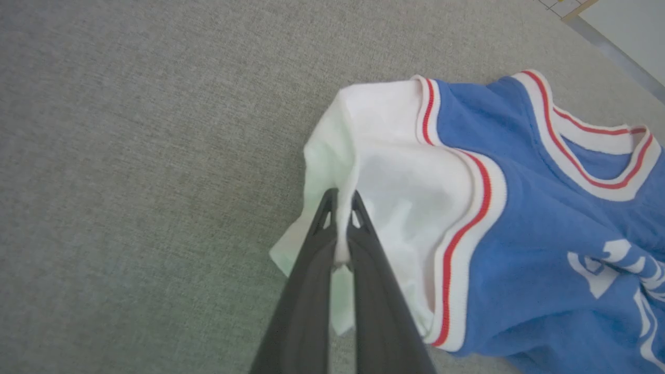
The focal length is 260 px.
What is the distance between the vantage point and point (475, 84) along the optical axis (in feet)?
0.531

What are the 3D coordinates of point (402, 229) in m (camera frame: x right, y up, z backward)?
(0.035, -0.026, -0.125)

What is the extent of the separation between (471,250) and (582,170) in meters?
0.126

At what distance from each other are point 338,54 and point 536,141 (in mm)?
141

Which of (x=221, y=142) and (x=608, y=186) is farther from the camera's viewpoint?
(x=608, y=186)

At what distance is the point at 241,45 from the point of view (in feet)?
0.450

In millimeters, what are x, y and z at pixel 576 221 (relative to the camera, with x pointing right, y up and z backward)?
(130, -24, -129)

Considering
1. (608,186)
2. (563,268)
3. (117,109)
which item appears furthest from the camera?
(608,186)

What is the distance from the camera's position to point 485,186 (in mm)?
118

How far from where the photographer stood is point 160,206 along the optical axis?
11.5 cm

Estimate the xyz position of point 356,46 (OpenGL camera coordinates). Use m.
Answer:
(0.015, 0.080, -0.155)

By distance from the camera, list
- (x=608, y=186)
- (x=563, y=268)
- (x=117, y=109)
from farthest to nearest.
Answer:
(x=608, y=186), (x=563, y=268), (x=117, y=109)

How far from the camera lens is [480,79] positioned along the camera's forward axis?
0.175 metres

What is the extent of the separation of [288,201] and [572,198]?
0.169 metres

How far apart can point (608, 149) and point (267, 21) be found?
0.270 metres

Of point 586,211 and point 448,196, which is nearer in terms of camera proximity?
point 448,196

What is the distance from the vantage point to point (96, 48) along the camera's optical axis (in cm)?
12.0

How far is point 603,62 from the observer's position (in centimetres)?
23.8

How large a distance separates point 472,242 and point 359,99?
9.1 cm

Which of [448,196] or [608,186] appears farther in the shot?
[608,186]

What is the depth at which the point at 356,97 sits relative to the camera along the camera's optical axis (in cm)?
13.0

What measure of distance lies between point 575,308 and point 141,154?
9.30 inches

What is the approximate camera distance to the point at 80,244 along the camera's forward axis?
10.5cm
